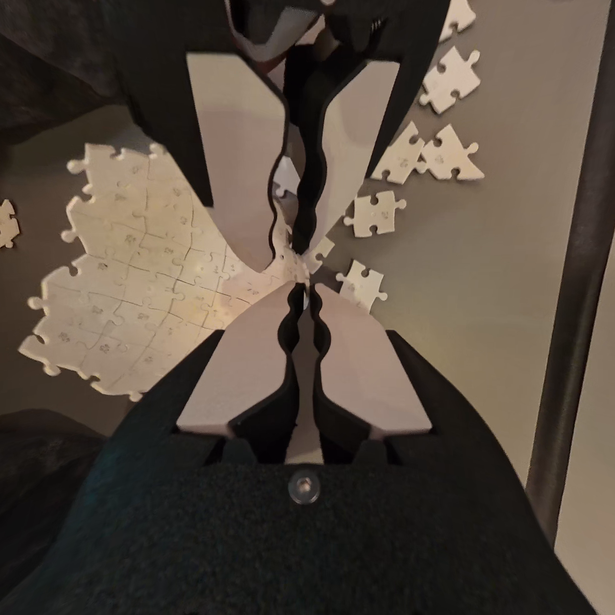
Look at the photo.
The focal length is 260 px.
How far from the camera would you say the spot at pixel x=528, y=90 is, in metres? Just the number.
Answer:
0.161
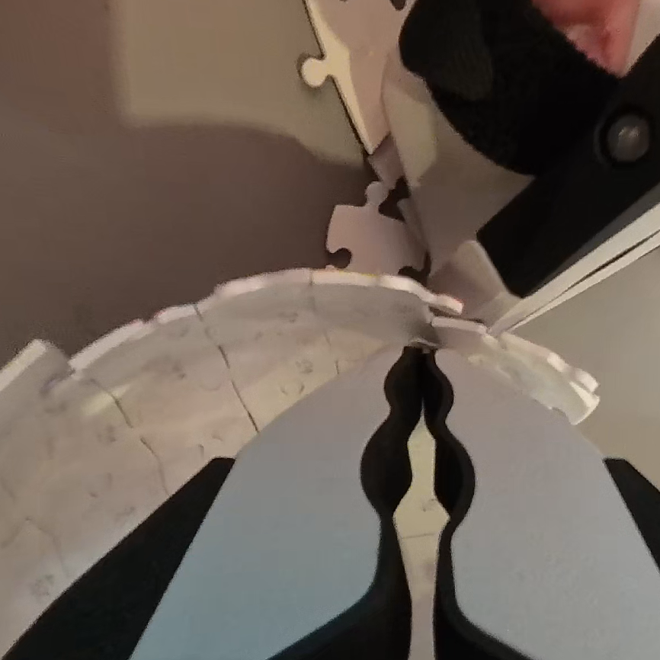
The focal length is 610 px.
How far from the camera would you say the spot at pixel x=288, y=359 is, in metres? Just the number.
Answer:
0.133
